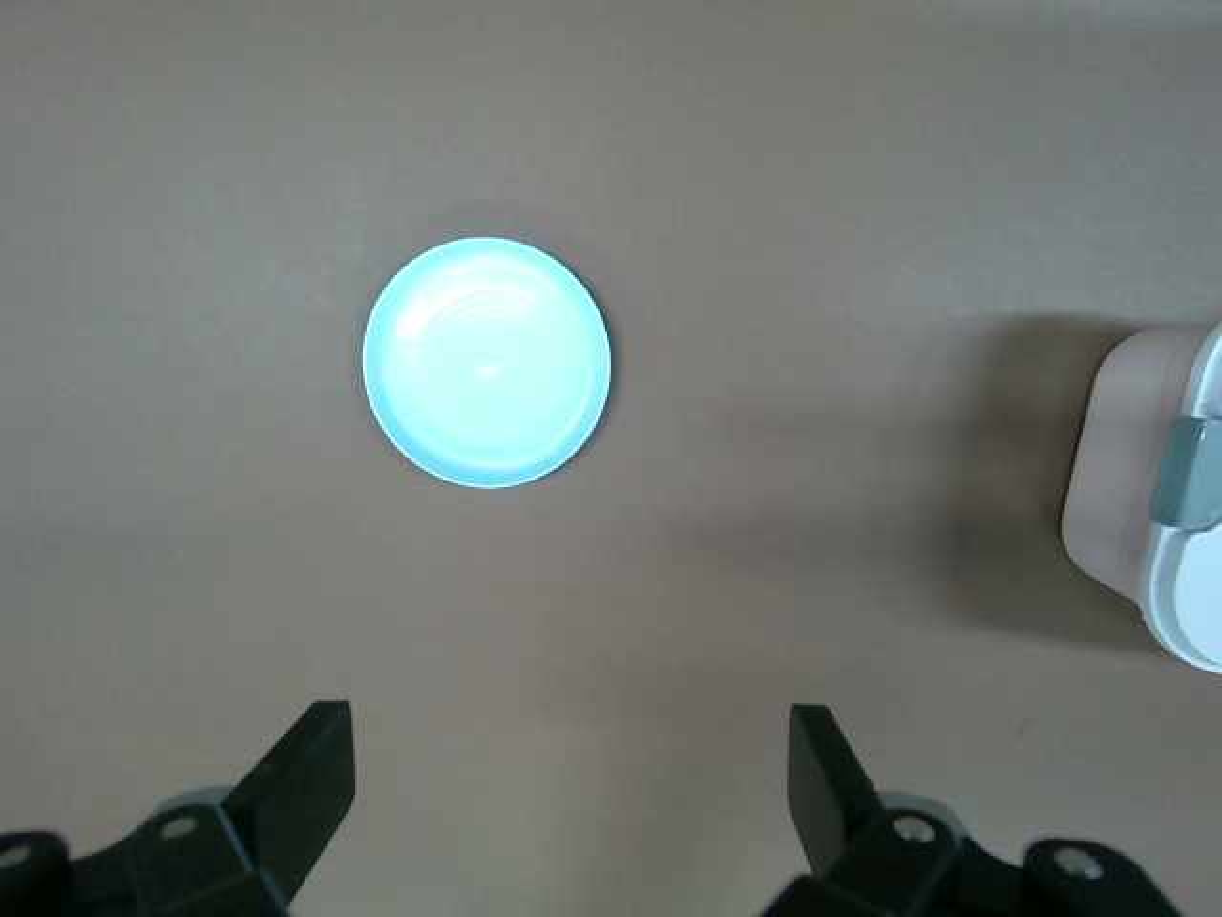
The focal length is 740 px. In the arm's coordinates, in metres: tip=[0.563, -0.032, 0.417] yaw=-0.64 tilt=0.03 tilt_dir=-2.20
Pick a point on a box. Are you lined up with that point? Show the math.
Box: pixel (1154, 495)
Spot straight below the gripper: (604, 480)
Gap right in the image ≈ 0.330 m
Gap up in the image ≈ 0.006 m, after correcting for the viewing angle (in raw pixels, the point is below the landing spot)
Image right, in the arm's axes = (cos(yaw), sin(yaw)) = (cos(-0.64), sin(-0.64)) = (0.802, -0.597)
Image up, in the arm's axes = (-sin(yaw), cos(yaw)) = (0.597, 0.802)
Move = gap right × image right + gap up × image up = 0.330 × (0.802, -0.597) + 0.006 × (0.597, 0.802) = (0.268, -0.192) m
Target = tip + move = (0.563, -0.032) + (0.268, -0.192) = (0.831, -0.224) m
Length of the move = √(0.268² + (-0.192)²) = 0.330 m
Lined up (within 0.02 m)? 0.330 ≥ 0.02, so no
